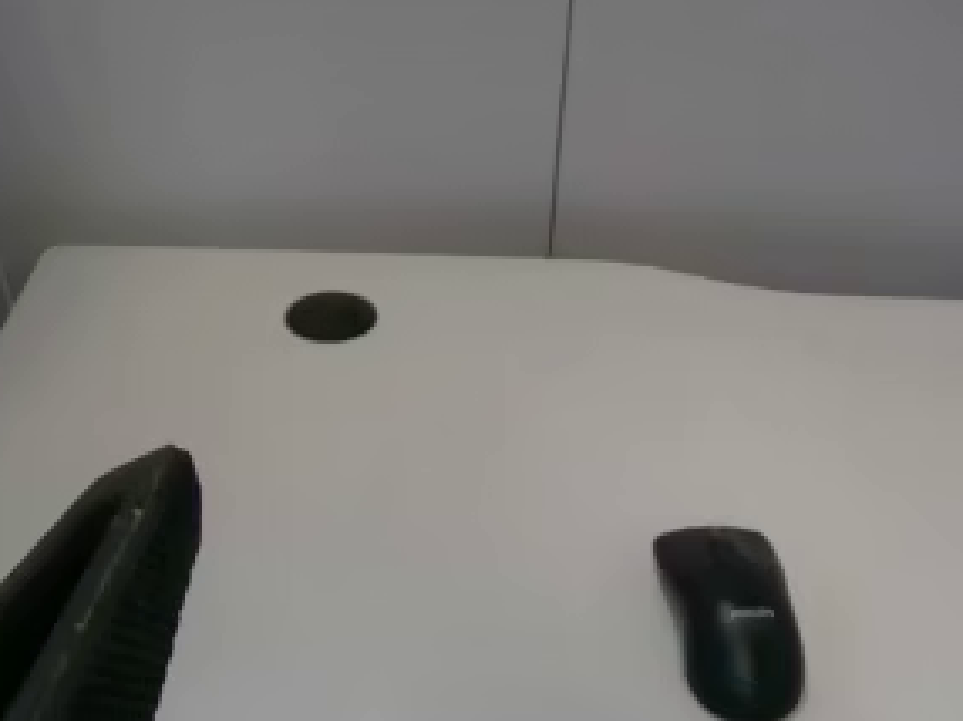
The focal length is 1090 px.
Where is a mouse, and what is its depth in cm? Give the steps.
Location: (718, 560)
Opposite edges: (683, 638), (790, 609)
Size in pixels = sqrt((790 - 683)^2 + (638 - 609)^2) = 111 px
True size: about 5.0 cm
Depth = focal length * true size / size in pixels = 1090 * 5.0 / 111 = 49.1 cm
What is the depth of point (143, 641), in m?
0.104
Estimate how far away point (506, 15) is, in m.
0.686
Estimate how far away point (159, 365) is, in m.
0.657
